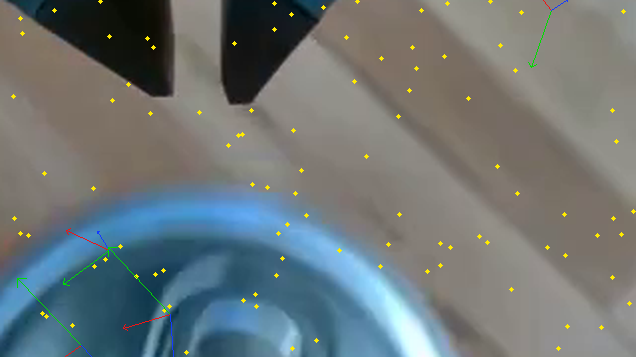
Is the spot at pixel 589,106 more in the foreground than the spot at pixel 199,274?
no
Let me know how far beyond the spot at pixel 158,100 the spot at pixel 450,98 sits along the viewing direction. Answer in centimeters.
3.2 centimetres
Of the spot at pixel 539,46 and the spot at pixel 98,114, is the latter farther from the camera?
no
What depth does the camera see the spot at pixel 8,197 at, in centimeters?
17.9 centimetres
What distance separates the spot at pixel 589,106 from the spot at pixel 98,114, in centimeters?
17.6 centimetres
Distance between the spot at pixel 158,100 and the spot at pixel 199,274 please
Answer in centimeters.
5.9 centimetres
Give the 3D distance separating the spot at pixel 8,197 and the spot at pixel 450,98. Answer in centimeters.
15.0 centimetres
